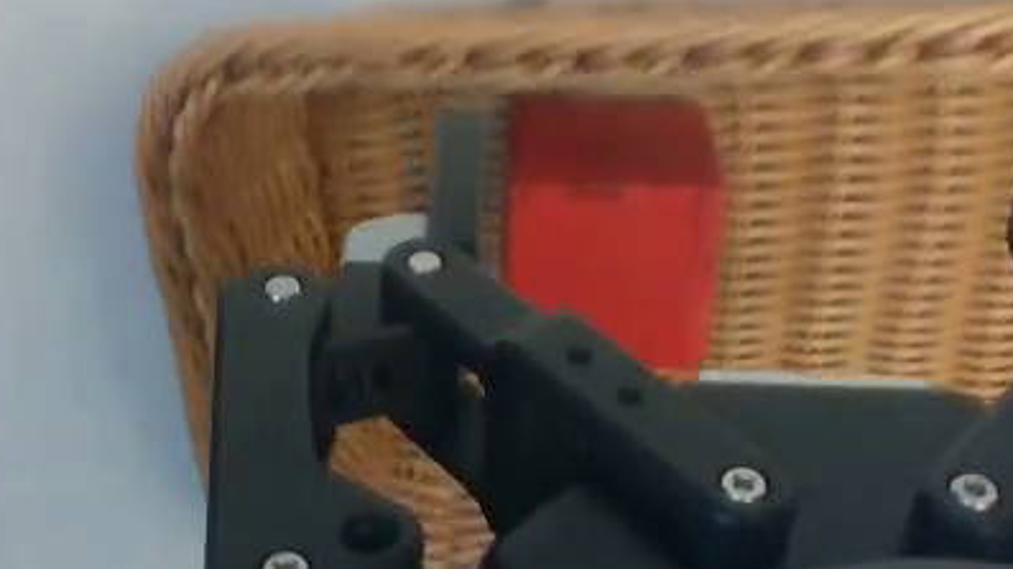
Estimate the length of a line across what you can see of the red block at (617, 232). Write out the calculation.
True span ≈ 4.9 cm
Edges: (507, 228), (721, 236)
Span in pixels = √((721 - 507)² + (236 - 228)²) = 214 px
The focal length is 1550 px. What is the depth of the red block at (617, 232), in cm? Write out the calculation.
Distance = focal length · true span / span in pixels = 1550 · 4.9 / 214 = 35.5 cm
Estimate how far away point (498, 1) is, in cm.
39.3
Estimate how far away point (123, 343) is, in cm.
45.9
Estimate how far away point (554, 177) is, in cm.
35.1
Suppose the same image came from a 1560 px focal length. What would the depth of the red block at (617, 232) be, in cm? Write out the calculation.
Distance = focal length · true span / span in pixels = 1560 · 4.9 / 214 = 35.7 cm
